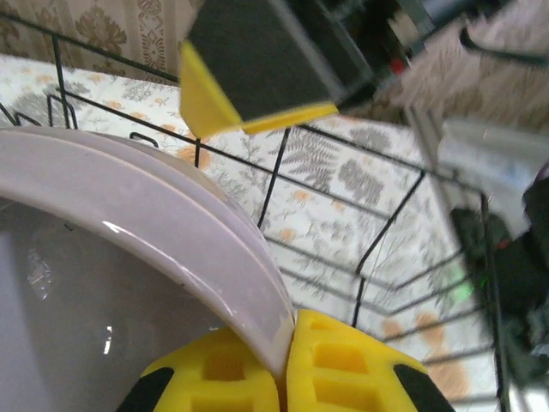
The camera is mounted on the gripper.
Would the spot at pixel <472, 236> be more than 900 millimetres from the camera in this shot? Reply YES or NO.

NO

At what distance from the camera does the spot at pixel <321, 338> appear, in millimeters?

Roughly 73 millimetres

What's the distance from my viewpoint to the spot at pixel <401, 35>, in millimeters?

Roughly 117 millimetres

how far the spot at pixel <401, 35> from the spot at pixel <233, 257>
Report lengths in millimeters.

Roughly 101 millimetres

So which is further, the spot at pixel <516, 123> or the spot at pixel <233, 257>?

The spot at pixel <516, 123>

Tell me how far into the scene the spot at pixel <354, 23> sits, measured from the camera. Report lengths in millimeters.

Roughly 120 millimetres

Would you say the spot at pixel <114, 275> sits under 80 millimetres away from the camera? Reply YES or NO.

NO

